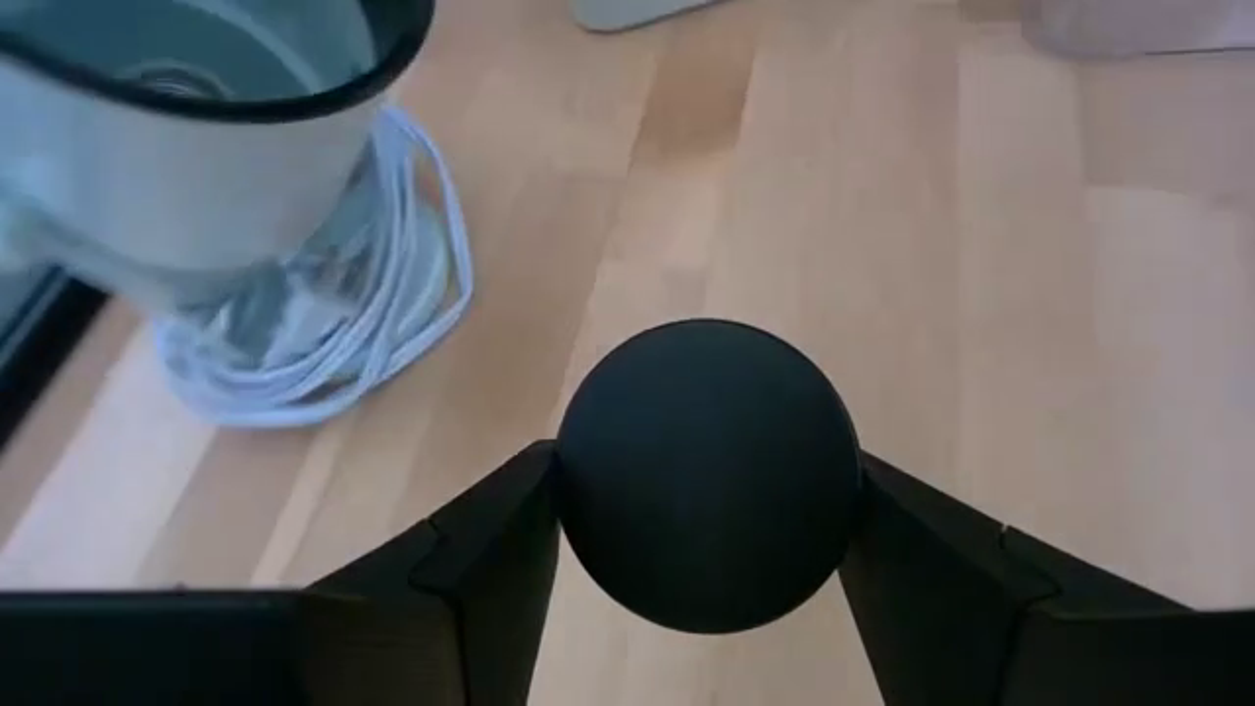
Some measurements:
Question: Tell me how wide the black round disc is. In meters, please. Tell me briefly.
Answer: The black round disc: about 0.046 m.

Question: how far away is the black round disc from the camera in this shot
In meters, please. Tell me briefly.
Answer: 0.095 m, roughly.

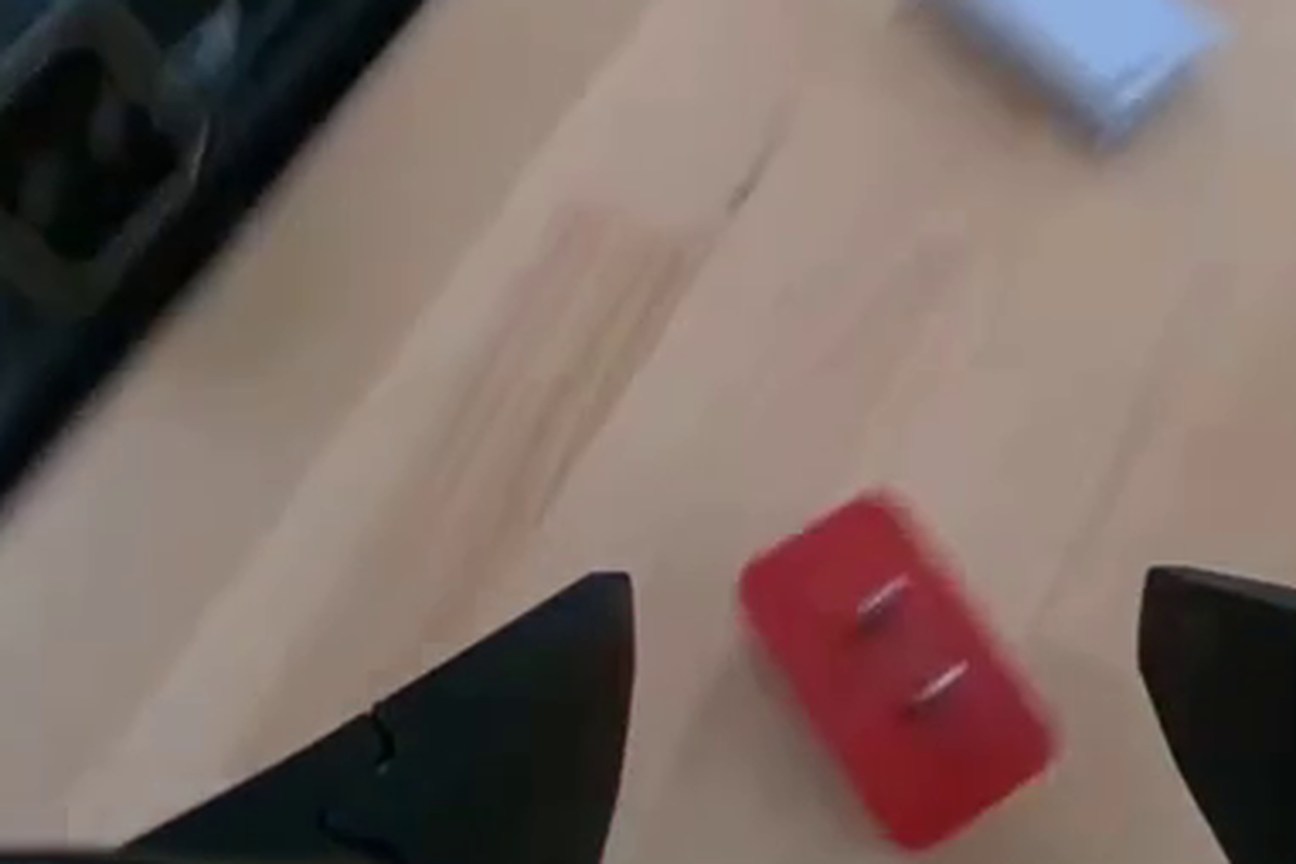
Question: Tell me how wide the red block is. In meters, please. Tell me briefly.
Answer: The red block: about 0.028 m.

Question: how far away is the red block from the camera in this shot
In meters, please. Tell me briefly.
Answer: 0.153 m, roughly.

